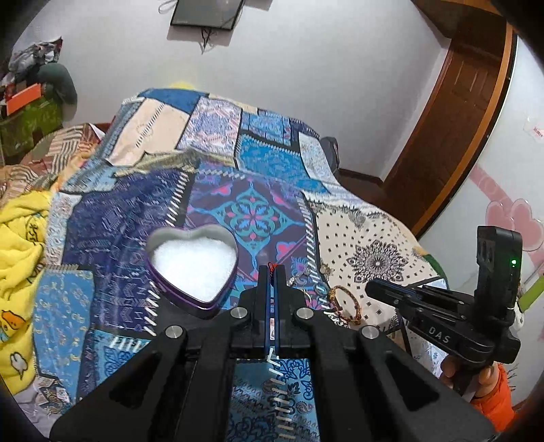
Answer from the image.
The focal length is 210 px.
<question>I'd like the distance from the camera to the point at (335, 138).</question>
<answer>164.3 centimetres.</answer>
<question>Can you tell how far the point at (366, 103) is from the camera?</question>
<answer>144.9 centimetres.</answer>
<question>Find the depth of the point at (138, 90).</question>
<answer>98.1 centimetres.</answer>
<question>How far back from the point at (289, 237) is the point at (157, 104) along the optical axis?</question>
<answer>20.3 centimetres.</answer>
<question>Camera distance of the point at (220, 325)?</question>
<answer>7.2 centimetres.</answer>
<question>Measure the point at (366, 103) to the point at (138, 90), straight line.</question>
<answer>175.2 centimetres.</answer>
